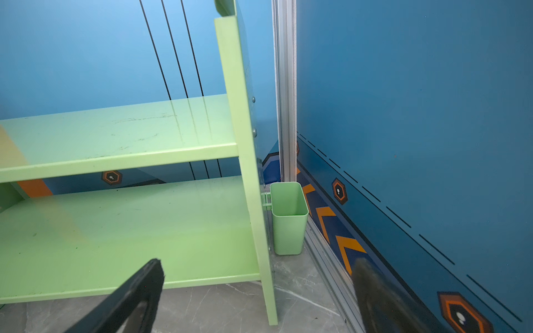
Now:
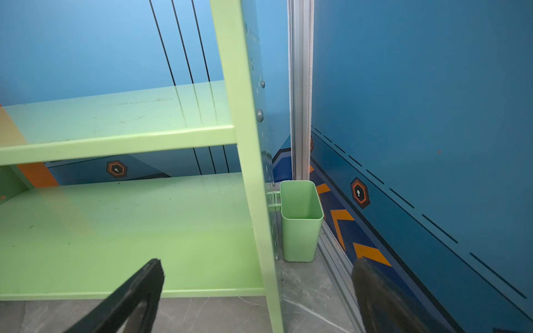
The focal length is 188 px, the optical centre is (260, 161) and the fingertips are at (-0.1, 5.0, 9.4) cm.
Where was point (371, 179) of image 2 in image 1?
[348, 179]
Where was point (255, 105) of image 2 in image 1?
[251, 125]
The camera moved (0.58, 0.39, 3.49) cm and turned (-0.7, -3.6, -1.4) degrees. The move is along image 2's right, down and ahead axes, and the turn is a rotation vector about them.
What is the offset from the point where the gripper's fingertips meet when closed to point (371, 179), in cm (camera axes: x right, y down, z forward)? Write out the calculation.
Match in image 1: (348, 179)
Lens distortion: small
Without the rotation = (348, 179) rotated by (0.7, 3.6, 1.4) degrees = (362, 180)
Shift in x = 362 - 371 = -9 px, too small to triangulate
Estimated depth ≈ 26.7 cm
Right of the camera ≈ 16.0 cm
Down from the camera ≈ 2.5 cm
From the fingertips = (right, down, depth) - fingertips = (16.0, 2.5, 26.7) - (-0.1, 5.0, 9.4) = (16.1, -2.5, 17.3) cm
Would closing now pinch that exact spot? no
